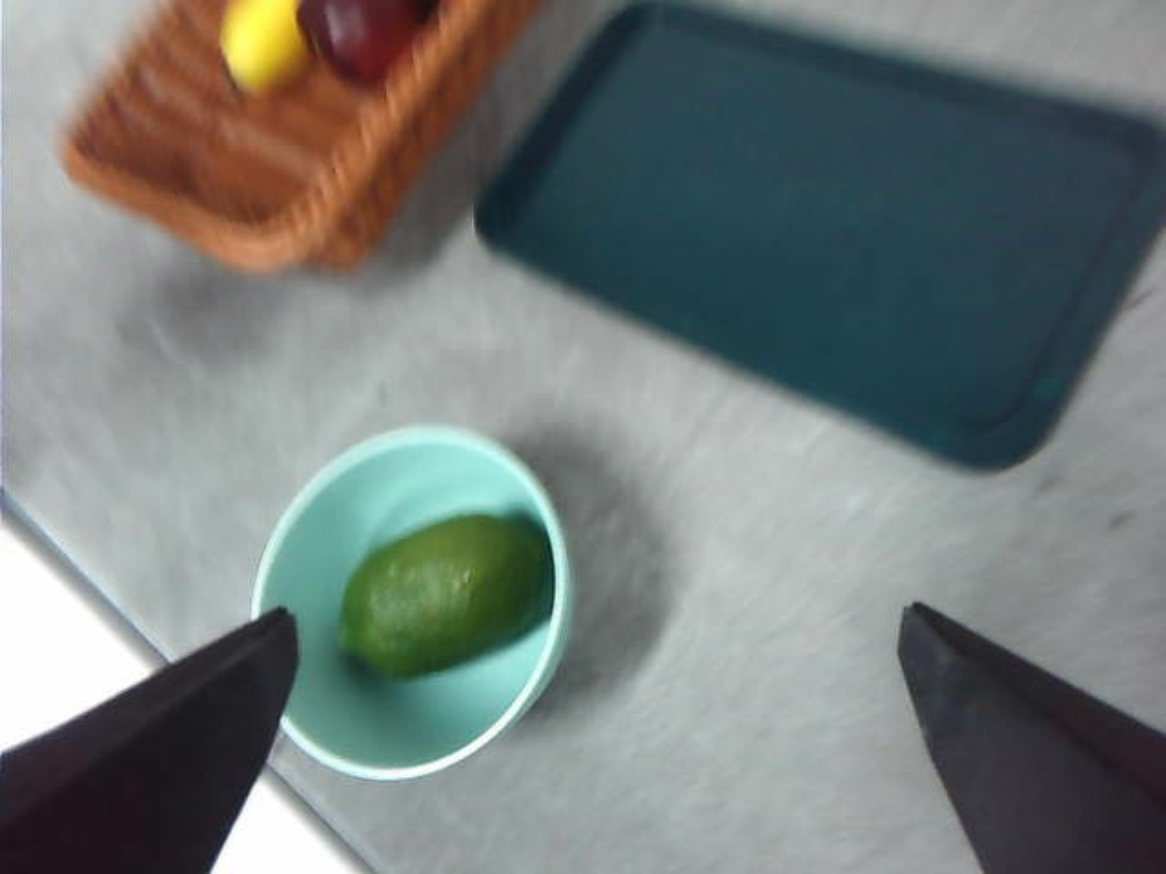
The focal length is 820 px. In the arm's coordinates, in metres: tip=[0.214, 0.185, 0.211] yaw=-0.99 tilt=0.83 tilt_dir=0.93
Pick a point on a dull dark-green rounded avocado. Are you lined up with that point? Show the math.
Dull dark-green rounded avocado: at (447, 590)
Where the gripper would land, going straight down: (784, 716)
Gap right in the image ≈ -0.106 m
Gap up in the image ≈ 0.039 m
Image right, in the arm's axes = (cos(yaw), sin(yaw)) = (cos(-0.99), sin(-0.99)) = (0.549, -0.836)
Image up, in the arm's axes = (-sin(yaw), cos(yaw)) = (0.836, 0.549)
Move = gap right × image right + gap up × image up = -0.106 × (0.549, -0.836) + 0.039 × (0.836, 0.549) = (-0.026, 0.110) m
Target = tip + move = (0.214, 0.185) + (-0.026, 0.110) = (0.188, 0.295) m
Length of the move = √((-0.026)² + 0.110²) = 0.113 m
Lined up (within 0.02 m)? 0.113 ≥ 0.02, so no
